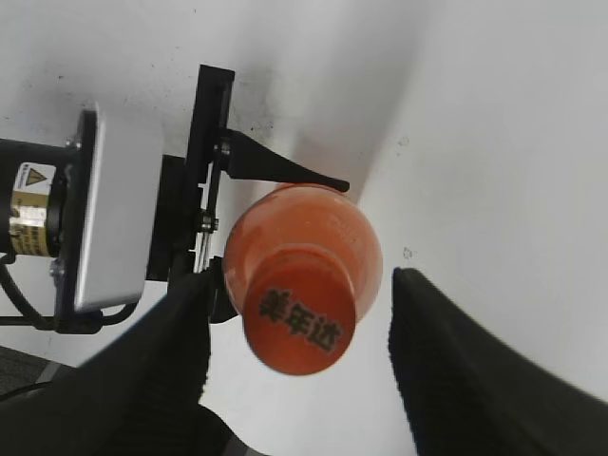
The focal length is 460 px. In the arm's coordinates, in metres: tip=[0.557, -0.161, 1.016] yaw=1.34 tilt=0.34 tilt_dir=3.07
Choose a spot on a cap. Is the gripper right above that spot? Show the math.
Cap: pixel (299, 318)
Going straight down, the gripper lands at: (301, 308)
Error right in the image ≈ 0.001 m
Error up in the image ≈ 0.002 m
Image right, in the arm's axes = (cos(yaw), sin(yaw)) = (cos(1.34), sin(1.34)) = (0.229, 0.973)
Image up, in the arm's axes = (-sin(yaw), cos(yaw)) = (-0.973, 0.229)
Move = error right · image right + error up · image up = 0.001 · (0.229, 0.973) + 0.002 · (-0.973, 0.229) = (-0.002, 0.001) m
New position = tip + move = (0.557, -0.161) + (-0.002, 0.001) = (0.555, -0.160) m
Distance to move = √((-0.002)² + 0.001²) = 0.002 m
Lined up (within 0.02 m)? 0.002 < 0.02, so yes
